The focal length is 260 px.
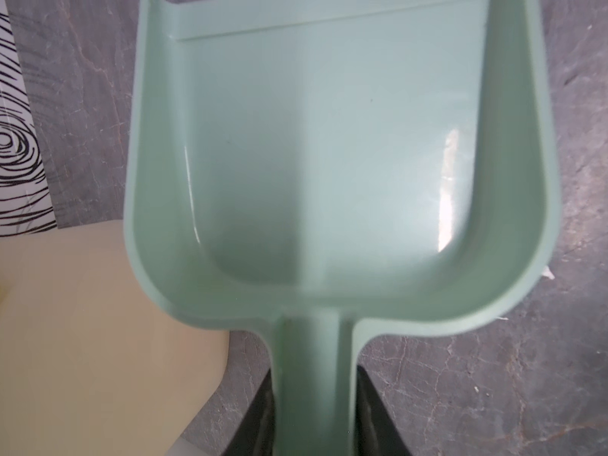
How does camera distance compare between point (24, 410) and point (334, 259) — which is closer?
point (334, 259)

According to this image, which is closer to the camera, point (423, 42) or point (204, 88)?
point (423, 42)

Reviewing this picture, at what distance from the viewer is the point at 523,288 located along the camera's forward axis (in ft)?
0.21

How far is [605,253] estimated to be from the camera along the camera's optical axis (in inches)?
5.39

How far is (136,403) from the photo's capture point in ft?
0.61

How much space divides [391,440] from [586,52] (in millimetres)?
190

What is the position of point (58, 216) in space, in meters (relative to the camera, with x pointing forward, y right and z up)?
(0.394, -0.358, 0.015)

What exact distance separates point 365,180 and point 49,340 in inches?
7.35

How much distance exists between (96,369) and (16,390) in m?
0.03

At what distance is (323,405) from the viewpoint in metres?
0.07

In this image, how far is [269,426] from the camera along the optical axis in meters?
0.07

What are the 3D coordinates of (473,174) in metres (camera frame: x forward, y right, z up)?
(0.092, 0.064, 0.019)

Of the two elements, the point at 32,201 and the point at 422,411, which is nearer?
the point at 422,411

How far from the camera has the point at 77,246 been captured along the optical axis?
20.3 cm

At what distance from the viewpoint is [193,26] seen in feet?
0.37

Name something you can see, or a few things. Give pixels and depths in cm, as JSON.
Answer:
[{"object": "dustpan", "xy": [330, 158], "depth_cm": 10.5}]

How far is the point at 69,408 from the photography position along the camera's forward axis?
149mm
